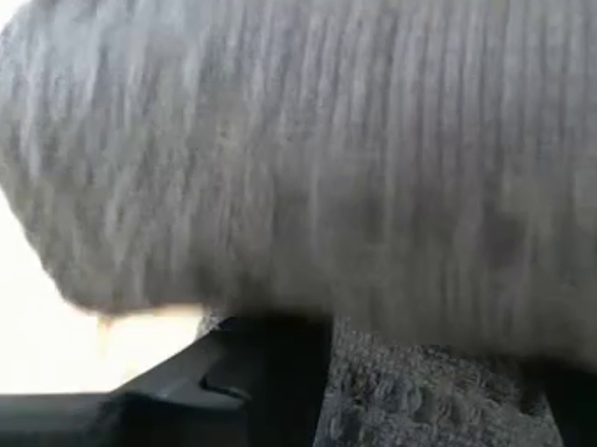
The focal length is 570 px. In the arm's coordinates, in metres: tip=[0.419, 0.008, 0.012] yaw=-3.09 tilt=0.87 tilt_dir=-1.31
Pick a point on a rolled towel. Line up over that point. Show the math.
Rolled towel: pixel (520, 168)
Where the gripper would land: (436, 287)
Error right in the picture ≈ 0.017 m
Error up in the picture ≈ -0.006 m (measured in the arm's xy plane; from this camera angle, the point appears above the landing spot)
Picture right, in the arm's axes = (cos(yaw), sin(yaw)) = (cos(-3.09), sin(-3.09)) = (-0.999, -0.052)
Picture up, in the arm's axes = (-sin(yaw), cos(yaw)) = (0.052, -0.999)
Move = error right × picture right + error up × picture up = 0.017 × (-0.999, -0.052) + (-0.006) × (0.052, -0.999) = (-0.017, 0.005) m
New position = tip + move = (0.419, 0.008) + (-0.017, 0.005) = (0.402, 0.013) m
Distance to move = √((-0.017)² + 0.005²) = 0.018 m
Lined up to begin with (within 0.02 m)? 0.018 < 0.02, so yes
